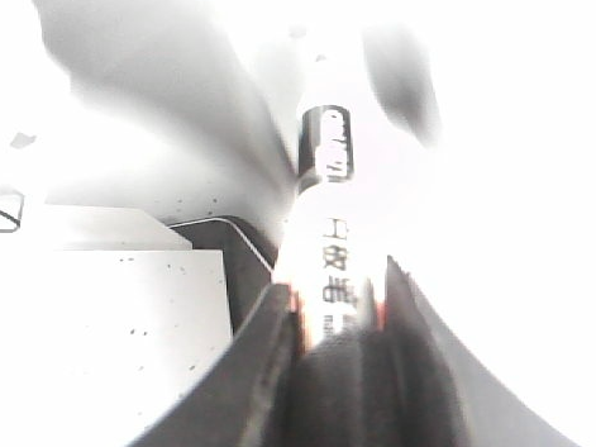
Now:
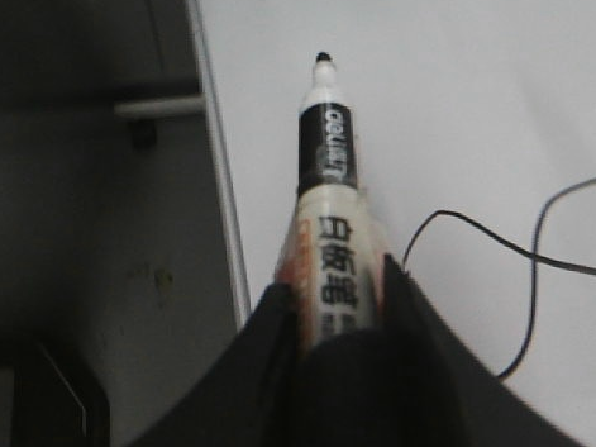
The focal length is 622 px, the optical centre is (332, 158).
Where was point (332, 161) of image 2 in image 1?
moved
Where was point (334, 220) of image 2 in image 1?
moved
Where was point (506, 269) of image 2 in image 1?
out of view
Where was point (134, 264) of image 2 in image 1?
hidden
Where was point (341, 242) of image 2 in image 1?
moved
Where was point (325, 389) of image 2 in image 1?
on the gripper
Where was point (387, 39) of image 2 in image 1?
out of view
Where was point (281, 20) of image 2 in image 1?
out of view
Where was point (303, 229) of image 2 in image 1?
moved
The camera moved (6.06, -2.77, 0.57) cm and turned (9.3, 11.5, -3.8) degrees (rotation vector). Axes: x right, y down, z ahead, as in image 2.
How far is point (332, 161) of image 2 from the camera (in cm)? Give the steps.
In image 1: it moved, so can't triangulate
Depth ≈ 13.8 cm
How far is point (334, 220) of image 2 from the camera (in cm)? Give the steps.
In image 1: it moved, so can't triangulate
Depth ≈ 12.5 cm
